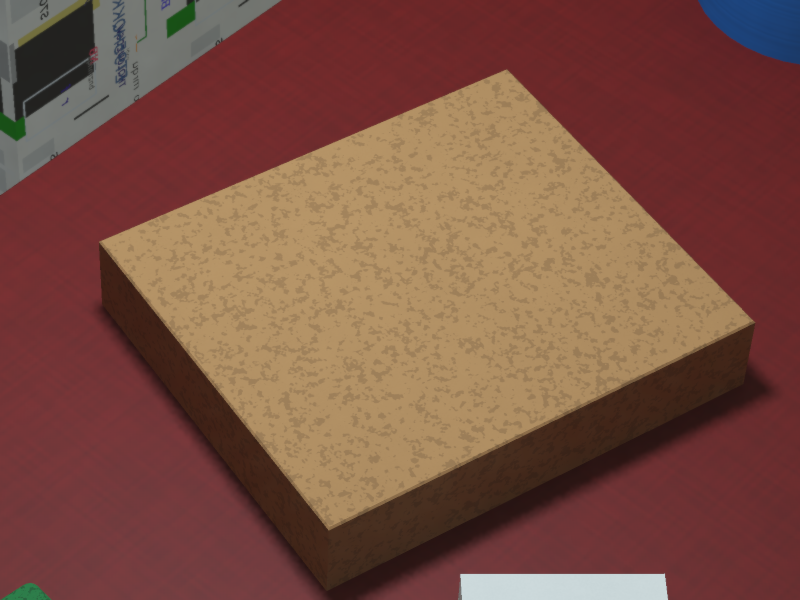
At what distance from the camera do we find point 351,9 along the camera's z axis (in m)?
1.28

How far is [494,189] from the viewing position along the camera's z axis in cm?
115.2

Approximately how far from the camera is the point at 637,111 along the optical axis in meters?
1.24

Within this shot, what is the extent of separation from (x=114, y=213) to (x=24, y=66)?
103.4 centimetres

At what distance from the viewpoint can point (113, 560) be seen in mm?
1063

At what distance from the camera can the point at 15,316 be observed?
3.756ft

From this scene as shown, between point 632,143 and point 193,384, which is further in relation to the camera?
point 632,143

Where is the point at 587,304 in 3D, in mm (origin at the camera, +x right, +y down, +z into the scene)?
(74, 2, 1110)

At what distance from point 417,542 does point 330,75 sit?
26.5cm

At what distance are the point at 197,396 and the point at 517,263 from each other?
13.8 centimetres

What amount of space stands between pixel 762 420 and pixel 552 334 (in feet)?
0.31

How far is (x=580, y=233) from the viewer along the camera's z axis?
1137mm

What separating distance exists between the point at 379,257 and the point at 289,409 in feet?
0.29

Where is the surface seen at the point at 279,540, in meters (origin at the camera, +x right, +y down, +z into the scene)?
(-0.046, 0.091, 1.072)

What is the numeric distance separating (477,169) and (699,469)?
6.16 inches

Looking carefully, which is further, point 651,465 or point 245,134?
point 245,134

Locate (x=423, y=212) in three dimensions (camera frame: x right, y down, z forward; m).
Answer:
(0.009, -0.035, 1.141)

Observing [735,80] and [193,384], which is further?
[735,80]

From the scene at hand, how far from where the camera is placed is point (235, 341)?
1089 millimetres

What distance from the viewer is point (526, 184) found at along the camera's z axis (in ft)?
3.79

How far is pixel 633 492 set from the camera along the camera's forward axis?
1096 mm
